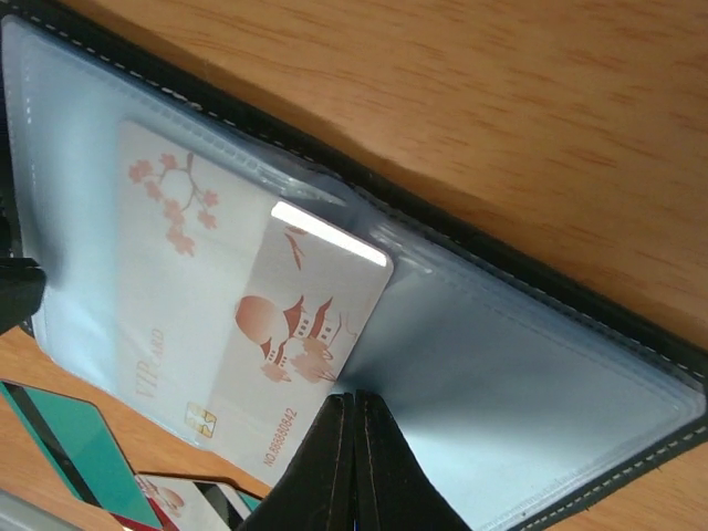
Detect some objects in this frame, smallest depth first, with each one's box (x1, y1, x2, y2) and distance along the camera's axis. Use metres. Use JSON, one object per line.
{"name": "white VIP card", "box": [117, 122, 392, 486], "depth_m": 0.091}
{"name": "teal card", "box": [0, 382, 162, 529], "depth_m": 0.178}
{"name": "white VIP card", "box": [135, 473, 259, 531], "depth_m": 0.178}

